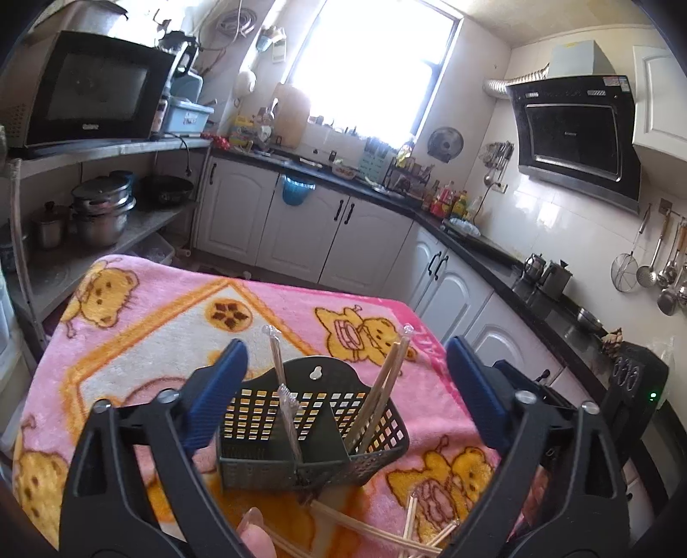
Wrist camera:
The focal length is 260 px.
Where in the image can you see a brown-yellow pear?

not in this picture

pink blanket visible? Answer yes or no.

yes

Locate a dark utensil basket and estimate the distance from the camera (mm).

(314, 434), 250 millimetres

